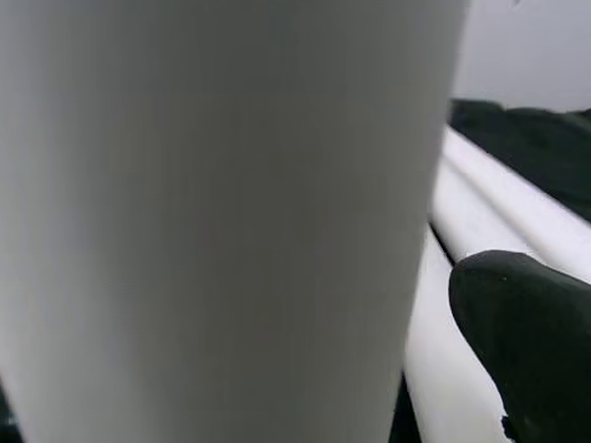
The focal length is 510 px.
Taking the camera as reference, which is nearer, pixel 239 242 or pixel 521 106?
pixel 239 242

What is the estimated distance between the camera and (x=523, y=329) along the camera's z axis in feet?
0.251

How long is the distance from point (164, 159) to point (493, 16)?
478 mm

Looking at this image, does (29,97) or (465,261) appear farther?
(465,261)

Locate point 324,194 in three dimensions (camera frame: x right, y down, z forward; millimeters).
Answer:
(3, -3, 48)

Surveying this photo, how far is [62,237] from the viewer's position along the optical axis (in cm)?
4.8

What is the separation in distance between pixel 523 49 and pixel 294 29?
1.598 feet

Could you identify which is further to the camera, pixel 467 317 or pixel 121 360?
pixel 467 317

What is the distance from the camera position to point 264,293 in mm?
52

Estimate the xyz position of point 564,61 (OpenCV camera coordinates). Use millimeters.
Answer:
(241, -143, 465)

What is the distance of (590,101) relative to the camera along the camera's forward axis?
477 millimetres

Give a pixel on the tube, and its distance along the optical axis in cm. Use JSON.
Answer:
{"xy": [205, 219], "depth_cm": 4.7}

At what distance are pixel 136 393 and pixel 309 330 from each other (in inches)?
0.81

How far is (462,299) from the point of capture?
9.3 centimetres

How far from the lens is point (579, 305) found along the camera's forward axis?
7.3 centimetres

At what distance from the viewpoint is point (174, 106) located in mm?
43

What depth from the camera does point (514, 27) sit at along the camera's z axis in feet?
1.490
